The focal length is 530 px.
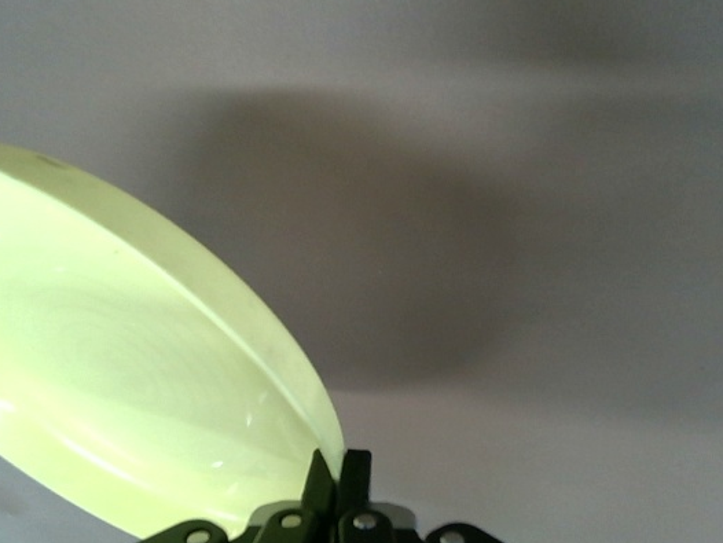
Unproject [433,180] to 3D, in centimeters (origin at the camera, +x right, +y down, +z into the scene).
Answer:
(3.4, -4.3, 25.2)

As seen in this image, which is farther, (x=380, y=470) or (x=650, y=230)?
(x=380, y=470)

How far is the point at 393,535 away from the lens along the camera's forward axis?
0.368ft

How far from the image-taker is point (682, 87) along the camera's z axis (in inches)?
8.00

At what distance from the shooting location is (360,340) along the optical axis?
316 mm

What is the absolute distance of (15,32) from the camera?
0.273m

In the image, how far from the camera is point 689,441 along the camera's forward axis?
290mm

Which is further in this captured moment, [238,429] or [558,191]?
[558,191]

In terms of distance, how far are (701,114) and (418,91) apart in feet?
0.375

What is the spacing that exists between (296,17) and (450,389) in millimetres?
216

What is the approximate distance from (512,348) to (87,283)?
8.40 inches

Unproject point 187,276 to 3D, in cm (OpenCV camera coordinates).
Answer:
(-3.7, 0.1, 11.4)

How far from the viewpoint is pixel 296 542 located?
0.109 meters

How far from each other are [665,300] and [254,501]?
0.207 meters

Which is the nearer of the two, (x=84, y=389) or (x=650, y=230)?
(x=84, y=389)

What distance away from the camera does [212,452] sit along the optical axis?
0.635ft

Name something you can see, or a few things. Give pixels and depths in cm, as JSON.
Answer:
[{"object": "plate", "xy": [102, 395], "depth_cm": 19.3}]

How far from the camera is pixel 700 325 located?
0.252 m
